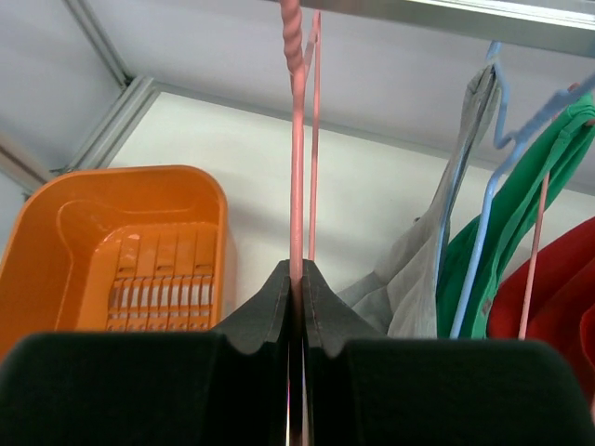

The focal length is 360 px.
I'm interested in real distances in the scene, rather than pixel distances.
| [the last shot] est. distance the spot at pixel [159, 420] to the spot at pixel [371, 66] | 637mm |
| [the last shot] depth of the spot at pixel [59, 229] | 521mm |
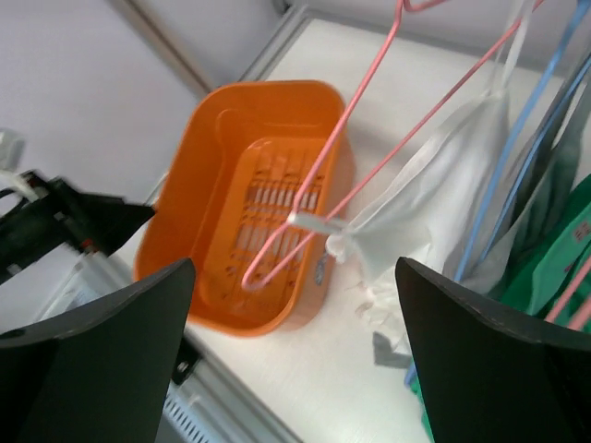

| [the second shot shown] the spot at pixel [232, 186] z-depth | 709mm |
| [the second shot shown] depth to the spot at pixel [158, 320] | 113mm |
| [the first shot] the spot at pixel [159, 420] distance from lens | 29mm |
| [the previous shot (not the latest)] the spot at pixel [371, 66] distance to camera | 587mm |
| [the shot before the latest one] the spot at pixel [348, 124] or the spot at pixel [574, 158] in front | The spot at pixel [574, 158] |
